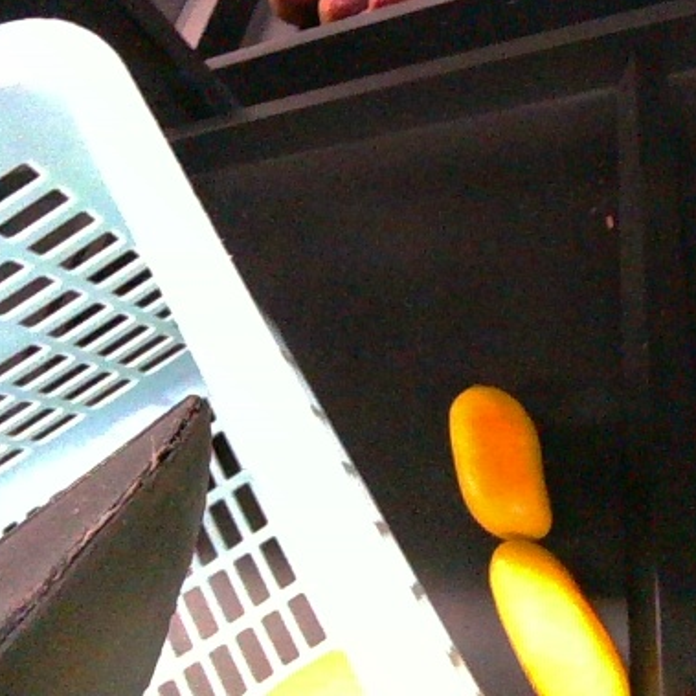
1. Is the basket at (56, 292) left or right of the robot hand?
left
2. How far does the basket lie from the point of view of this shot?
about 27.8cm
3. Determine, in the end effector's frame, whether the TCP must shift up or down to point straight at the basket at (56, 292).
down
